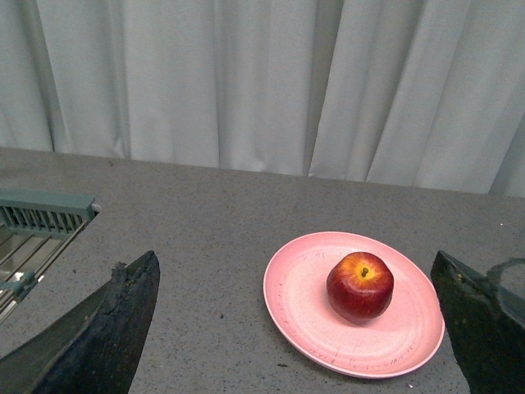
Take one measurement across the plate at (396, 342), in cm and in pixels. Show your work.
Physical span ≈ 22.5 cm
Opposite edges: (269, 262), (438, 347)
Span in the image = √((438 - 269)² + (347 - 262)²) = 189 px
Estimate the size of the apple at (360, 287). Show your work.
Physical span ≈ 8.2 cm
Opposite edges: (336, 312), (384, 263)
Span in the image = √((384 - 336)² + (312 - 263)²) = 69 px
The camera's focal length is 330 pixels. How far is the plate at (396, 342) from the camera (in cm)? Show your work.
Depth = focal length × physical span / span in the image = 330 × 22.5 / 189 = 39.3 cm
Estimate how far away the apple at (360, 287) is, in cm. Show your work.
Depth = focal length × physical span / span in the image = 330 × 8.2 / 69 = 39.2 cm
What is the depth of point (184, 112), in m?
0.686
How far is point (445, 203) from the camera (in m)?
0.671
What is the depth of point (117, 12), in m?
0.604
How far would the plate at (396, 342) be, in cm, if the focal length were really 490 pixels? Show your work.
Depth = focal length × physical span / span in the image = 490 × 22.5 / 189 = 58.3 cm
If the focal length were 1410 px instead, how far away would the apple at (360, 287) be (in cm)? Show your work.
Depth = focal length × physical span / span in the image = 1410 × 8.2 / 69 = 167.6 cm
